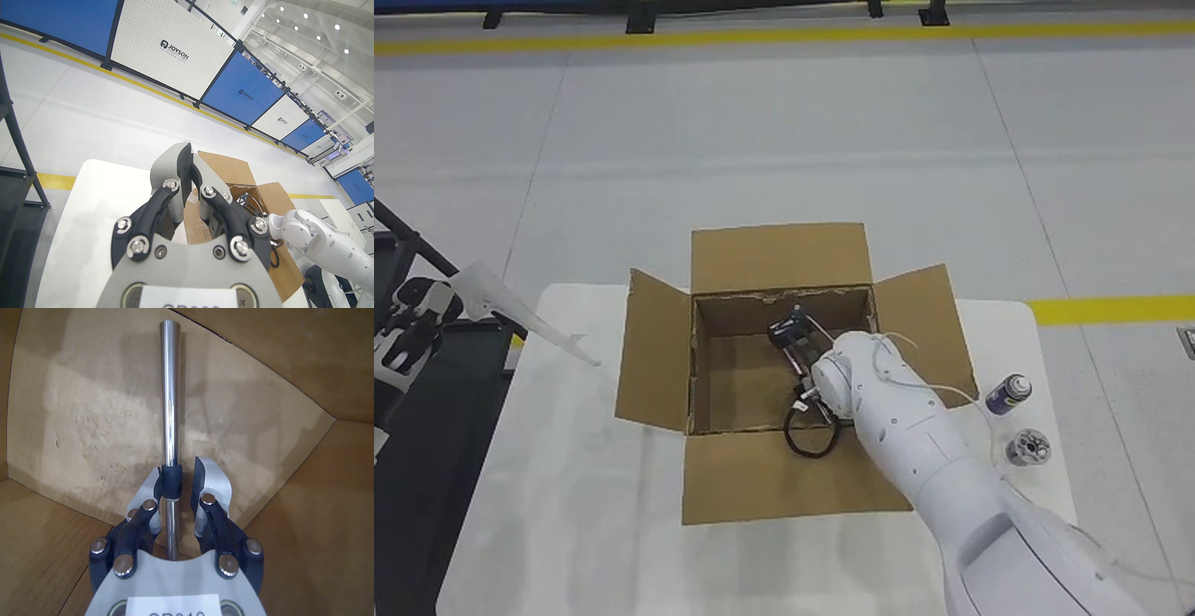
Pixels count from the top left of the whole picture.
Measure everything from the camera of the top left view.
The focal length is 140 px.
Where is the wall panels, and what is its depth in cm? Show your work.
Location: (172, 55)
Edge pixels: (119, 19), (221, 67)
Apparent span = √((221 − 119)² + (67 − 19)²) = 113 px
Physical span ≈ 142.5 cm
Depth = focal length × physical span ÷ apparent span = 140 × 142.5 ÷ 113 = 176.5 cm
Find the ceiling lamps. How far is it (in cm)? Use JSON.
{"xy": [296, 27], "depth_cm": 394.7}
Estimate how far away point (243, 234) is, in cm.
6.4
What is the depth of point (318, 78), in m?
4.137
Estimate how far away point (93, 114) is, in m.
1.330
